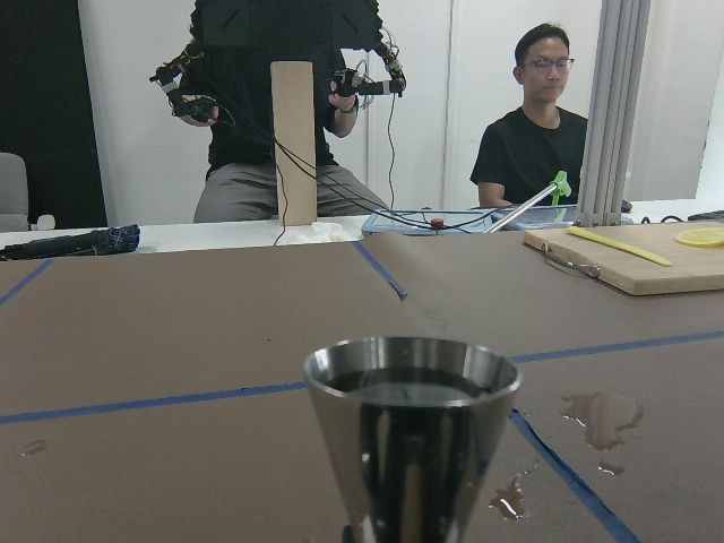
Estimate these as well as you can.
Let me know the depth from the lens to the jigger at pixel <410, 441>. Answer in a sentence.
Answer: Along the camera's viewing axis, the jigger at pixel <410, 441> is 146 mm out.
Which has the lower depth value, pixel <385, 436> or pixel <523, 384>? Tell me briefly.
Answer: Depth-wise, of pixel <385, 436> and pixel <523, 384>, the nearer is pixel <385, 436>.
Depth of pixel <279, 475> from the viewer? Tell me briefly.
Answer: The camera sees pixel <279, 475> at a depth of 284 mm.
